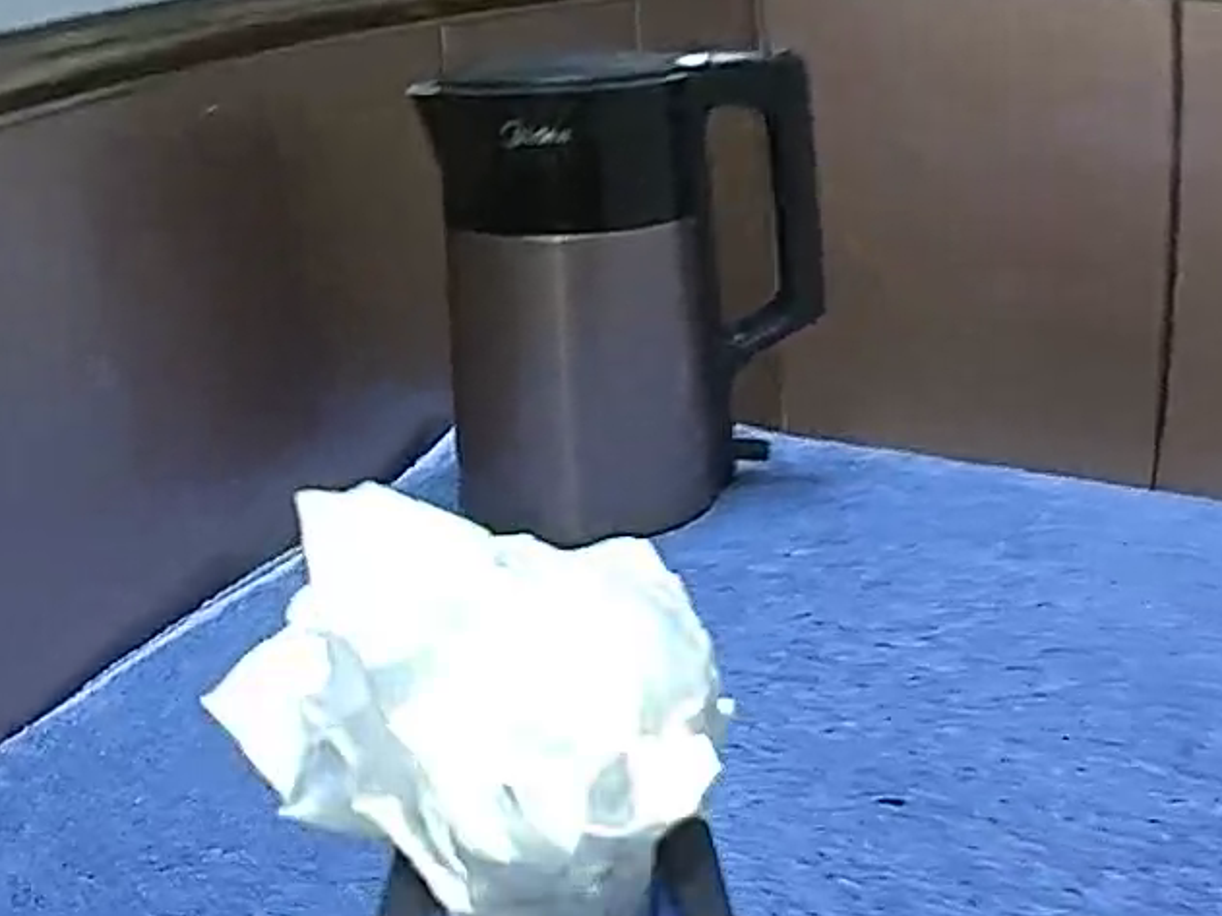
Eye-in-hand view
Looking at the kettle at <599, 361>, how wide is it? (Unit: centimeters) 19.5 cm
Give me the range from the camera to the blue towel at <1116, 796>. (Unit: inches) 15.5 in
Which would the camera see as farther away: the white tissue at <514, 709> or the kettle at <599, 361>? The kettle
